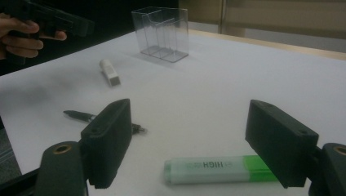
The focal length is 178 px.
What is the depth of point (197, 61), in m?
0.399
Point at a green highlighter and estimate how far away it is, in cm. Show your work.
Pixel: (216, 169)
Endpoints: (219, 157), (220, 182)
Size in the image = √((220 − 219)² + (182 − 157)²) = 25 px
Actual size ≈ 2.3 cm
Depth = focal length × actual size ÷ size in the image = 178 × 2.3 ÷ 25 = 16.4 cm
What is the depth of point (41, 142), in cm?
24.1
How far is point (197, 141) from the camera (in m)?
0.218
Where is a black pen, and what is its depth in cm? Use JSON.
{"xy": [82, 115], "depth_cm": 26.8}
